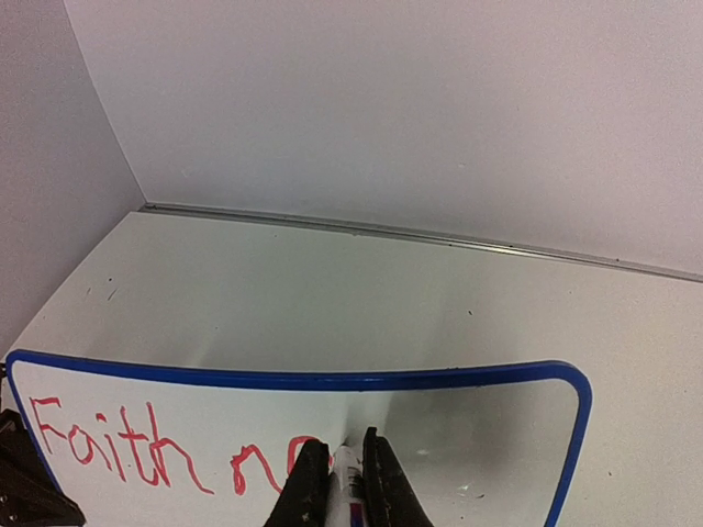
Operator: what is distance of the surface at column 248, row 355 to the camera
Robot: I'd say 15.3 inches.
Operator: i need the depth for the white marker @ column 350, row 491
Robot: I'd estimate 2.9 inches.
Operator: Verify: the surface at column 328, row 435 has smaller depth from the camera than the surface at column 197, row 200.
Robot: Yes.
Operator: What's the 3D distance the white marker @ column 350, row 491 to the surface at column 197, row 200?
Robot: Estimated: 26.3 inches.
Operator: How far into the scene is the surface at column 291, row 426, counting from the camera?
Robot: The surface at column 291, row 426 sits about 5.3 inches away.
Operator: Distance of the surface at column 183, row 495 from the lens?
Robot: The surface at column 183, row 495 sits about 6.0 inches away.
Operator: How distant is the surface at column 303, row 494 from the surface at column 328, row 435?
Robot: About 2.7 inches, straight-line.
